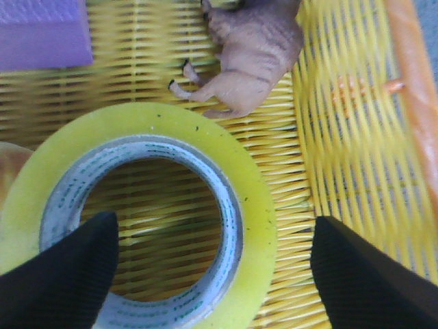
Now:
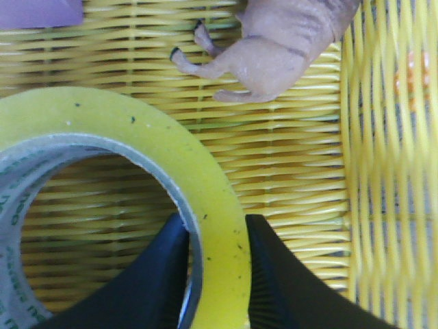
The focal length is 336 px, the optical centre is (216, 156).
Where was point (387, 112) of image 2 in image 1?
[329, 119]
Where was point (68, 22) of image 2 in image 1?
[82, 62]
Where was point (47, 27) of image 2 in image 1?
[62, 67]
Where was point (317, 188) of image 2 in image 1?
[285, 180]
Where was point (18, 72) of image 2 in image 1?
[38, 103]
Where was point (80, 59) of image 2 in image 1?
[92, 92]
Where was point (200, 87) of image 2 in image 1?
[190, 109]
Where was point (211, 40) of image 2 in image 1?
[196, 73]
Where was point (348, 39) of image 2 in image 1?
[296, 70]
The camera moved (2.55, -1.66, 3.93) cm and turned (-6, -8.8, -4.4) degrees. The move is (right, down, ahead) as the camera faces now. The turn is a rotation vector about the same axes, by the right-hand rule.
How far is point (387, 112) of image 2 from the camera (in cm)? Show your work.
In image 1: (329, 119)
Lens distortion: small
Corrected for the turn = (329, 119) rotated by (6, 8.8, 4.4) degrees = (397, 91)
Shift in y = 91 - 112 = -21 px
Pixels from centre = 91 - 156 = -65 px
Depth = (focal length * move down - pixels from centre * move ahead) / shift = (336 * (-1.66) - (-65) * 3.93) / (-21) = (-557.76 - (-255.45)) / (-21) = -302.31 / (-21) = 14.4 cm
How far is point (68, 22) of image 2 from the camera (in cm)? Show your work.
In image 1: (82, 62)
Lens distortion: small
Corrected for the turn = (82, 62) rotated by (6, 8.8, 4.4) degrees = (144, 20)
Shift in x = 144 - 68 = 76 px
Pixels from centre = 144 - 216 = -72 px
Depth = (focal length * move right - pixels from centre * move ahead) / shift = (336 * 2.55 - (-72) * 3.93) / 76 = (856.8 - (-282.96)) / 76 = 1139.76 / 76 = 15.0 cm
